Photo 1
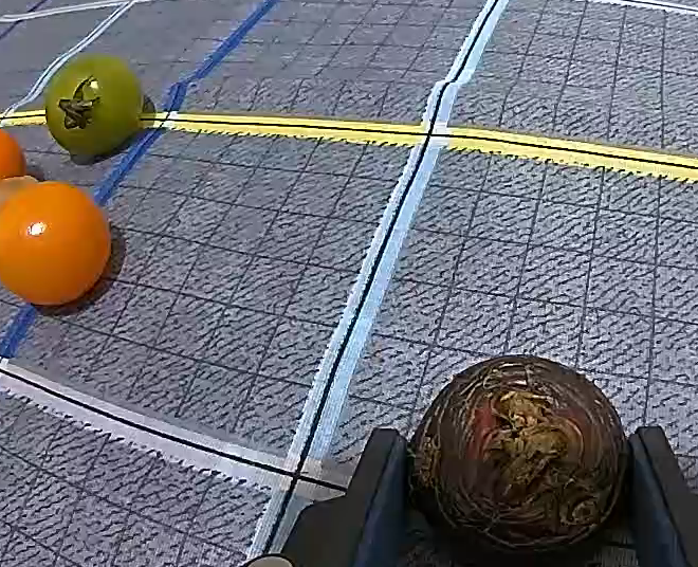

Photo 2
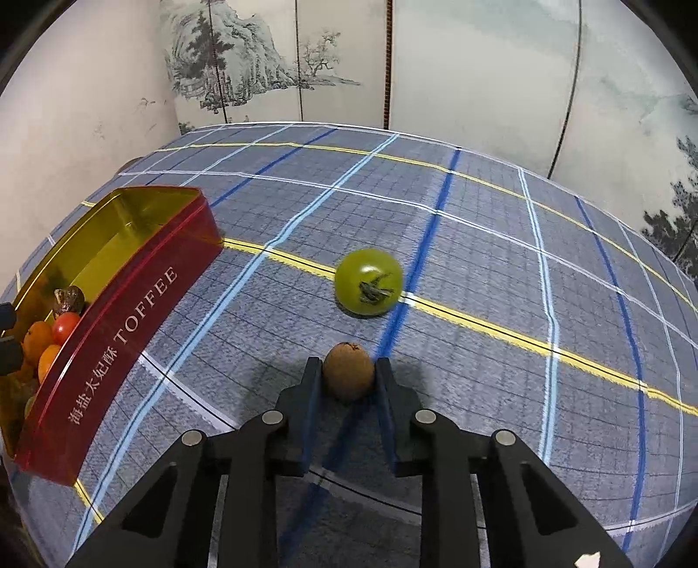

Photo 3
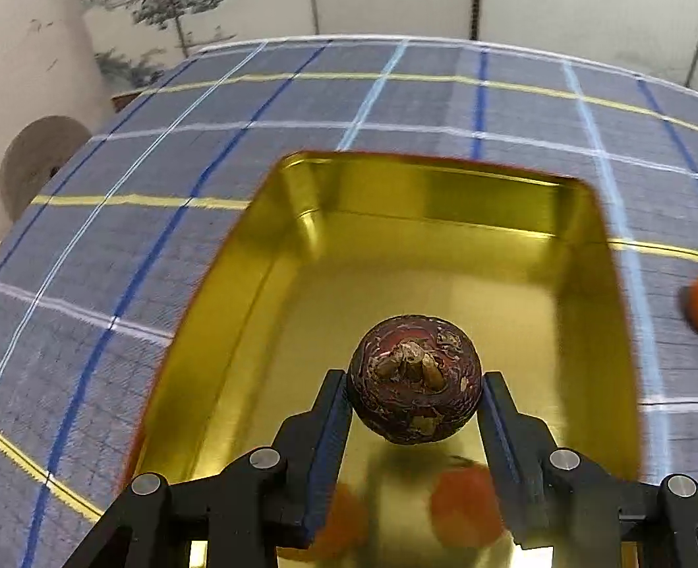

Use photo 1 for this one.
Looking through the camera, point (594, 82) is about 19.7 centimetres away.
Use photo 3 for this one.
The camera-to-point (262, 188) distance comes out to 20.3 centimetres.
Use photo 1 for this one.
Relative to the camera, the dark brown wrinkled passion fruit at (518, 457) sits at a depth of 9.8 centimetres.
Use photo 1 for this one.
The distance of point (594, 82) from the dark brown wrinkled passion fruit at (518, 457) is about 14.7 centimetres.
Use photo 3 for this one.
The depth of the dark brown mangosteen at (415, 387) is 10.4 centimetres.
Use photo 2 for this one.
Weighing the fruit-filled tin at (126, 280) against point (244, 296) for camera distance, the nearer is the fruit-filled tin at (126, 280).
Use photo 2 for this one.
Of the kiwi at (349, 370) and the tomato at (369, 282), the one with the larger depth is the tomato.
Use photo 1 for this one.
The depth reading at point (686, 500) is 8.3 centimetres.
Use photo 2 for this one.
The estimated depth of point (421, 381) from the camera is 12.5 centimetres.
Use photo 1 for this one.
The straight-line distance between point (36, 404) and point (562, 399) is 13.6 centimetres.
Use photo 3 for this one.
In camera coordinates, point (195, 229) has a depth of 26.8 centimetres.
